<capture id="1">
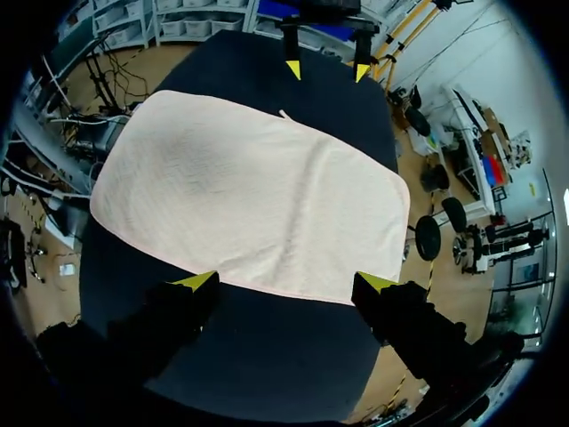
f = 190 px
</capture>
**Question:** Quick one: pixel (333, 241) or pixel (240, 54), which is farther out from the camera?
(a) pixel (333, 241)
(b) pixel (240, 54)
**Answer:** (b) pixel (240, 54)

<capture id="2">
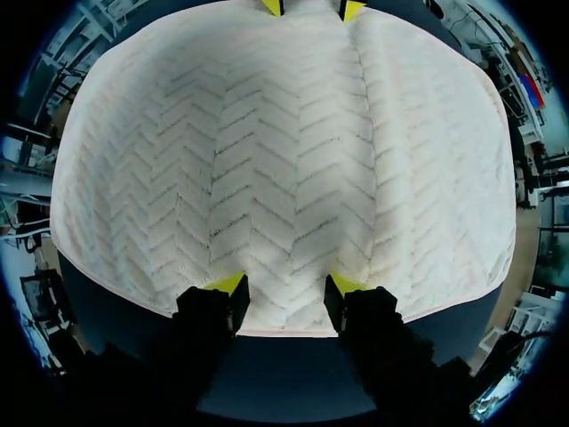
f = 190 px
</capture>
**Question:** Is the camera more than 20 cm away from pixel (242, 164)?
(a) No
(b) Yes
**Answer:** (a) No

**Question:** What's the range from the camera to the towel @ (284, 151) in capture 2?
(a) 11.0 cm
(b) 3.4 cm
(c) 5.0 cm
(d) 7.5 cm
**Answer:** (a) 11.0 cm

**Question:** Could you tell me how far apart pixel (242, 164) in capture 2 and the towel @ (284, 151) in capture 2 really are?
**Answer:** 2.7 cm.

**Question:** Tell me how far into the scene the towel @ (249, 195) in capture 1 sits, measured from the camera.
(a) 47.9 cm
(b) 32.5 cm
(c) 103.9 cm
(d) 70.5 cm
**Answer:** (b) 32.5 cm

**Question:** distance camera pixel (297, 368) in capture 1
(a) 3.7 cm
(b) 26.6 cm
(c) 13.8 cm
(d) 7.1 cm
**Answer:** (b) 26.6 cm

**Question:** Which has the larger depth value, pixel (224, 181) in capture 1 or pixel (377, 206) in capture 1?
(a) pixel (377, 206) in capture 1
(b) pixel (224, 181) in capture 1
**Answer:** (a) pixel (377, 206) in capture 1

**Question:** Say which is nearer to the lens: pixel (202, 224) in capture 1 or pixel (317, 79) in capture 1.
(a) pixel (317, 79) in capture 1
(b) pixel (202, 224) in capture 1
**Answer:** (b) pixel (202, 224) in capture 1

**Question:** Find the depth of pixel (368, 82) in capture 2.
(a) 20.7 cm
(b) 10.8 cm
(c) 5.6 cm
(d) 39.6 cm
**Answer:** (b) 10.8 cm

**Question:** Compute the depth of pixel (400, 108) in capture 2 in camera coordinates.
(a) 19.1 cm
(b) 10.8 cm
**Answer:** (b) 10.8 cm

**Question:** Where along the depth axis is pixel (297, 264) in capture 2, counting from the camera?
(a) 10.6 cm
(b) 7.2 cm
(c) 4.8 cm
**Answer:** (a) 10.6 cm

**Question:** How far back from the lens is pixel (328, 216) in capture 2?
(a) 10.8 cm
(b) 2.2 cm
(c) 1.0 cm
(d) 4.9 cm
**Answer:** (a) 10.8 cm

